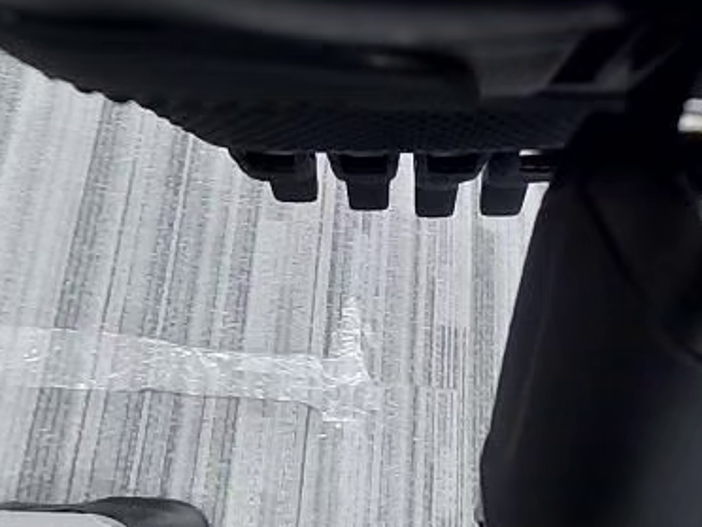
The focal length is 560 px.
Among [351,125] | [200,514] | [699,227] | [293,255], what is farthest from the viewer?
[293,255]

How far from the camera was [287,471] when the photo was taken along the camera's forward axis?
0.59 m

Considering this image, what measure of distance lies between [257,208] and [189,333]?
0.16 metres

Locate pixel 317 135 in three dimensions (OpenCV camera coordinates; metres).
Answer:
(-0.004, -0.016, 0.071)

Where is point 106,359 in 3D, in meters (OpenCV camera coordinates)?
(-0.243, 0.097, 0.589)

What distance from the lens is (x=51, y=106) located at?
0.66 m

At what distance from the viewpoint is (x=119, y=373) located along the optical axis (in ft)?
1.93

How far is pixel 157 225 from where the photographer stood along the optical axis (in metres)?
0.64

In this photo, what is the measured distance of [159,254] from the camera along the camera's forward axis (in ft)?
2.07

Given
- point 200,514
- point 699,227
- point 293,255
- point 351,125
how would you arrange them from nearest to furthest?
point 699,227 < point 351,125 < point 200,514 < point 293,255

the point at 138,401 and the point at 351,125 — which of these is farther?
the point at 138,401

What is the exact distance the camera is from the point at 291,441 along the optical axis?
1.972ft

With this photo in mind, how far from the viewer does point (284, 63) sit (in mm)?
49

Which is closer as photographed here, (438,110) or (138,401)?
(438,110)

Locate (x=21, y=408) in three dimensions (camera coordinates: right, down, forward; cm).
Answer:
(-30.8, 13.8, 56.1)

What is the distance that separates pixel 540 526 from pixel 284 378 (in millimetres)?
584

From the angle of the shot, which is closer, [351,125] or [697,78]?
[697,78]

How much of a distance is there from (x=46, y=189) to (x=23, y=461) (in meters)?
0.27

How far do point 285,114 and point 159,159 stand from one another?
0.65 m

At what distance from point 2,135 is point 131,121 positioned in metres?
0.13

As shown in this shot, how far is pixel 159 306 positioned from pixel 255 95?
595 millimetres

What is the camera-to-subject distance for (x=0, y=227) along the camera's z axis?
24.05 inches

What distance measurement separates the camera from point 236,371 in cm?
61.1
